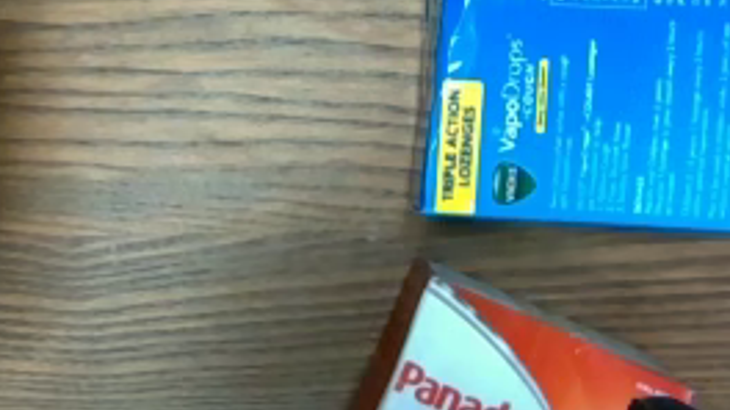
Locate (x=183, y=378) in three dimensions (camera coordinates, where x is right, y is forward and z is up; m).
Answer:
(-0.055, 0.273, -0.053)

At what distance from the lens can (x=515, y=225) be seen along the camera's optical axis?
0.276 meters

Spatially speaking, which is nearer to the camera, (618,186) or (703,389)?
(618,186)

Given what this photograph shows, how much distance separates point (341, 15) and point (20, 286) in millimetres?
129

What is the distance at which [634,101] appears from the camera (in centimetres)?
24.4

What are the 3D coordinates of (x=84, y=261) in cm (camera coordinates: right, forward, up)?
(-8.6, 26.9, -1.8)

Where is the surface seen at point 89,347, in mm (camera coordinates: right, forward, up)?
(-84, 271, -44)

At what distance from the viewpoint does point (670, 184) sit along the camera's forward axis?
9.70 inches

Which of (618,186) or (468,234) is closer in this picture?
(618,186)

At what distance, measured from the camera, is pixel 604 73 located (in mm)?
243

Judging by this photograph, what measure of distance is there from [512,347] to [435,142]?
0.056 metres

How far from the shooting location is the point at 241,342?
0.897 feet

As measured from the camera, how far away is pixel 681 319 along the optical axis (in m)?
0.281

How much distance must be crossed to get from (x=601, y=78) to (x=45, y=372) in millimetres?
181

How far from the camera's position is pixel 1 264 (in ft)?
0.878

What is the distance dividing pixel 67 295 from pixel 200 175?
5.6cm

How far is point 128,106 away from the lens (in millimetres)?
267

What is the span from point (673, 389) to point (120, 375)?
15.1 centimetres

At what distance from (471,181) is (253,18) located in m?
0.081

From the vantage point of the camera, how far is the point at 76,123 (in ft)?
0.873
